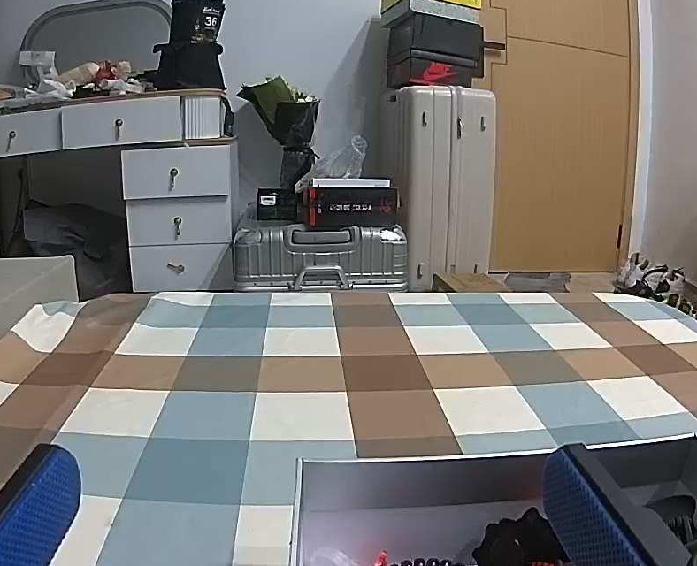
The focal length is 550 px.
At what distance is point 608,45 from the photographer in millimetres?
2077

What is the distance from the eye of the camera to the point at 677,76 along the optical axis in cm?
194.5

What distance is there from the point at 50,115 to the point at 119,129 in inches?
9.51

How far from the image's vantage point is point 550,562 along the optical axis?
173 millimetres

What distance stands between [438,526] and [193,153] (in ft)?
5.03

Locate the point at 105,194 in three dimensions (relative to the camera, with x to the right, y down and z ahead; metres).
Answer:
(-0.928, -0.348, 1.932)

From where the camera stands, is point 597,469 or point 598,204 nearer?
point 597,469

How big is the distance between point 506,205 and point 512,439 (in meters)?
2.05

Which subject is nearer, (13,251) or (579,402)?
(579,402)

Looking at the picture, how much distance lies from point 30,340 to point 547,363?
45.0cm

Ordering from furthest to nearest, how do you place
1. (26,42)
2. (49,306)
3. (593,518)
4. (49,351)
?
(26,42), (49,306), (49,351), (593,518)

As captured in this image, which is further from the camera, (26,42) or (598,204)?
(598,204)

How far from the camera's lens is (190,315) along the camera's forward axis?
1.728ft

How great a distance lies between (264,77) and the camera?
1.96 meters

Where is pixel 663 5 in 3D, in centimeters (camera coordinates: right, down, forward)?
(144.4, -125.0, 193.0)

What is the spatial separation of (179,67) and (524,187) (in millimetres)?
1468

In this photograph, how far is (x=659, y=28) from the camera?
2.00m

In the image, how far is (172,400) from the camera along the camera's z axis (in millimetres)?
362

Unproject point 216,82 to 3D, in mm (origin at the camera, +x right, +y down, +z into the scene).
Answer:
(-412, -639, 1616)

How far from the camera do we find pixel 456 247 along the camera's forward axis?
1.71 m

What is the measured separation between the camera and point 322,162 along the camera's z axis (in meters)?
1.74

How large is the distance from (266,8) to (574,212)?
1.56m

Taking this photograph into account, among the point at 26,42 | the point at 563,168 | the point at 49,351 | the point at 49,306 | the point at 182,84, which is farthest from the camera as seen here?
the point at 563,168
